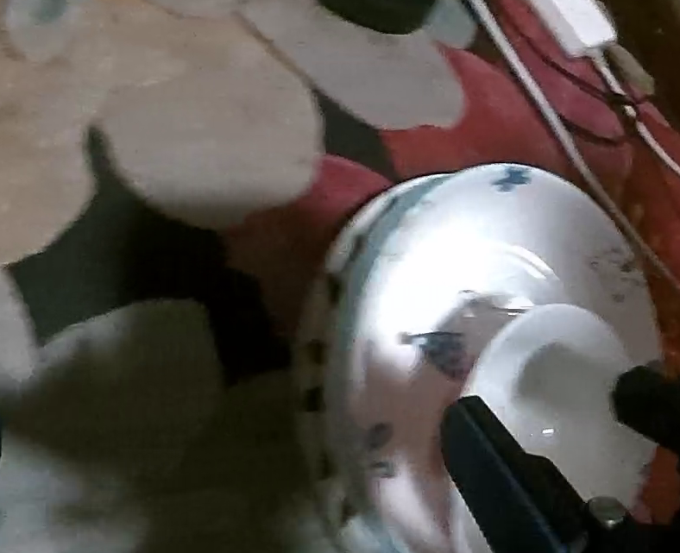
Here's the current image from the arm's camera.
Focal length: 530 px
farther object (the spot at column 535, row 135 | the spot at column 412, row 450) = the spot at column 535, row 135
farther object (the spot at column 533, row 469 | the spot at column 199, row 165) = the spot at column 199, row 165
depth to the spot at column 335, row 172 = 10.1 inches
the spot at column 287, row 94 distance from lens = 10.1 inches
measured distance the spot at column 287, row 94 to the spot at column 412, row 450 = 7.0 inches
